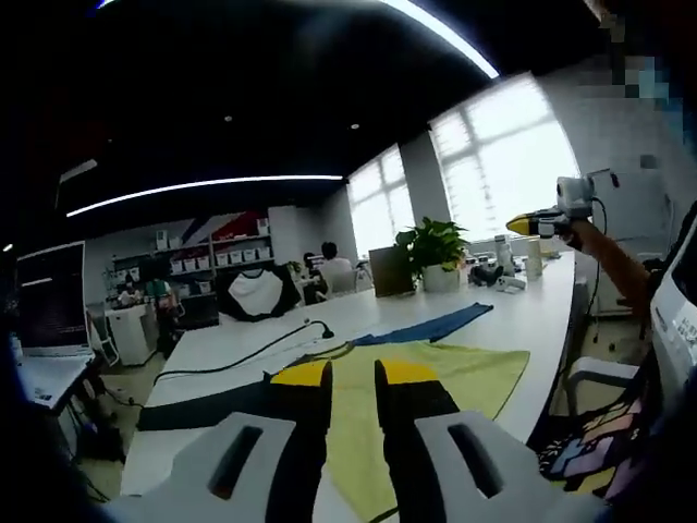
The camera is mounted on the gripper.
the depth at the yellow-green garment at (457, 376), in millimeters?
324
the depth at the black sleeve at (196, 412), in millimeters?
265
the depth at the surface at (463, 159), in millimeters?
2453
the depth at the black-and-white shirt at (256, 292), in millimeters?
1174
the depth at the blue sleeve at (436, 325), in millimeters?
601
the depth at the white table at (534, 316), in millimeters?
461
